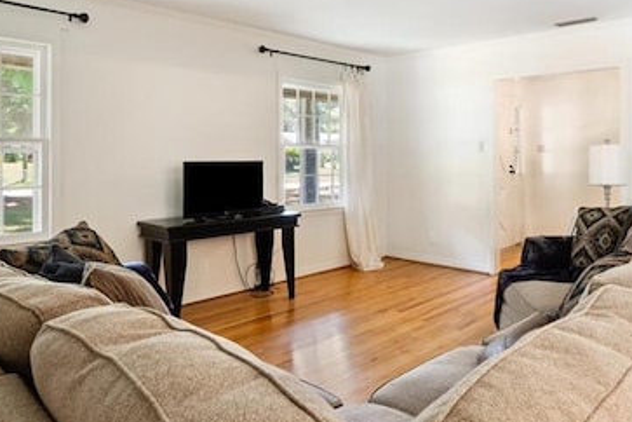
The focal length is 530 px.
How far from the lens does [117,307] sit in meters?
1.08

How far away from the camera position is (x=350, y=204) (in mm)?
5628

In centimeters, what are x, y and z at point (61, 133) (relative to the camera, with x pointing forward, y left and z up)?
(376, 174, 55)

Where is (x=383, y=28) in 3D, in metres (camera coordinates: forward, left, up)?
(4.60, -0.62, 1.67)

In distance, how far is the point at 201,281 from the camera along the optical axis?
14.9 feet

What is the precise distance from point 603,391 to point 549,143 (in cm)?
652

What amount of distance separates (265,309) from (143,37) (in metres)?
2.33

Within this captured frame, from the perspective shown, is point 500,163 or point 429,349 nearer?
point 429,349

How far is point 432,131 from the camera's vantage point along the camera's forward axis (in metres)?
5.67

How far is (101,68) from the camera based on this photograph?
3.91 m

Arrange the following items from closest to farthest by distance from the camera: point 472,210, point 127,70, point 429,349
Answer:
1. point 429,349
2. point 127,70
3. point 472,210

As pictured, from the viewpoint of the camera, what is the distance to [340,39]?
508 cm

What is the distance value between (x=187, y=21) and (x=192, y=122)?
0.84 metres

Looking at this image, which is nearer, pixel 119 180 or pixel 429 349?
pixel 429 349

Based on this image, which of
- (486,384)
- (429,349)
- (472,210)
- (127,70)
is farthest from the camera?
(472,210)

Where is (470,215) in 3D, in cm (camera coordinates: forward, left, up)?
(545, -164, -3)

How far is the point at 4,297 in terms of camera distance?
1.26 metres

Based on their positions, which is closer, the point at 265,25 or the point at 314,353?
the point at 314,353

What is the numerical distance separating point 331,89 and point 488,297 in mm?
2616

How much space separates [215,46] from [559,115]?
4417 mm

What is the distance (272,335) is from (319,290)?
1201 millimetres

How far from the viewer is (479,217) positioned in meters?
5.38

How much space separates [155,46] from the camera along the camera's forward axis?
164 inches
